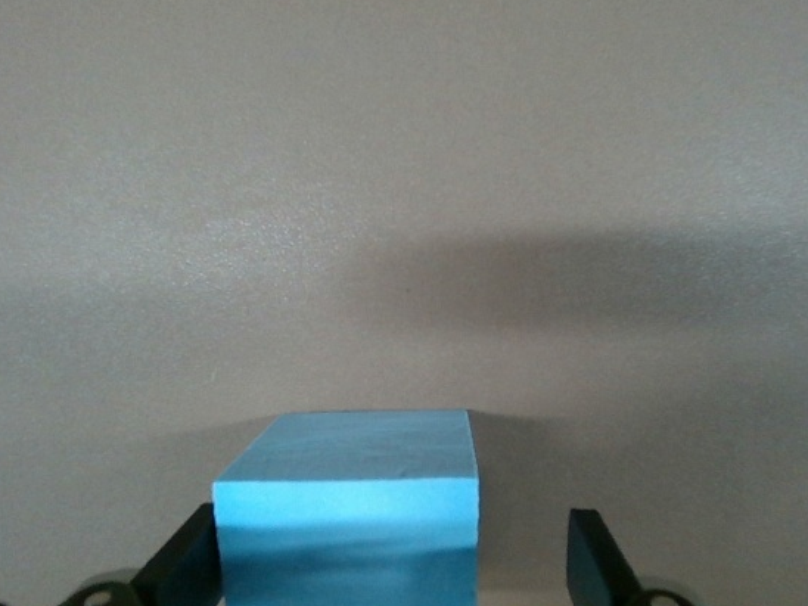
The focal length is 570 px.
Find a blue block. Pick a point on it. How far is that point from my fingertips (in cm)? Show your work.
Where the fingertips would meet: pixel (400, 542), depth ≈ 16.4 cm
Blue block: pixel (348, 510), depth ≈ 12.3 cm
Ahead = object depth - fingertip depth = 12.3 - 16.4 = -4.1 cm
Right of the fingertips ≈ -0.9 cm
Down from the fingertips ≈ -2.3 cm
Total distance = √(ahead² + right² + down²) = √((-4.1)² + (-0.9)² + (-2.3)²) = 4.8 cm
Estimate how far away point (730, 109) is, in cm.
17.1
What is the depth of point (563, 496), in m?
0.183
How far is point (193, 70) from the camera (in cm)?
17.0
